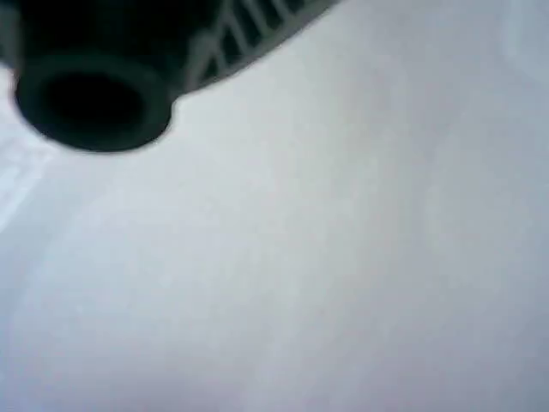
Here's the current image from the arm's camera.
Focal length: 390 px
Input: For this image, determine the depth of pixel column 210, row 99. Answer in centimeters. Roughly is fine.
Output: 20 cm
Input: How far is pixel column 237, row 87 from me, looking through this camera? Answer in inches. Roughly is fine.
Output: 8 in
